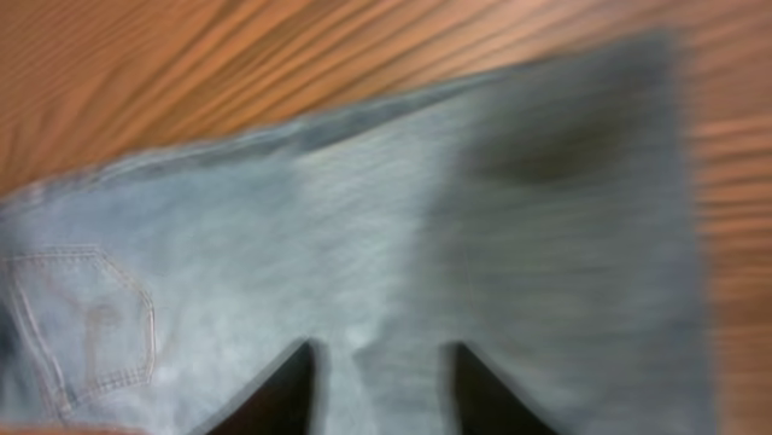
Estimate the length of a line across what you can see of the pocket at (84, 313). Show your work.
Physical size: about 12.7 cm
Opposite edges: (61, 247), (111, 390)
Apparent size = sqrt((111 - 61)^2 + (390 - 247)^2) = 151 px
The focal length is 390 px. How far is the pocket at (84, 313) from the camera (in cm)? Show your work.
Distance from the camera = focal length * physical size / apparent size = 390 * 12.7 / 151 = 32.8 cm
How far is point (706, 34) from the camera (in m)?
0.136
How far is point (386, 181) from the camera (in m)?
0.197
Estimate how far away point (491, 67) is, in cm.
16.4
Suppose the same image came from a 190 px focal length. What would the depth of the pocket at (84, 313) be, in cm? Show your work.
Distance from the camera = focal length * physical size / apparent size = 190 * 12.7 / 151 = 16.0 cm
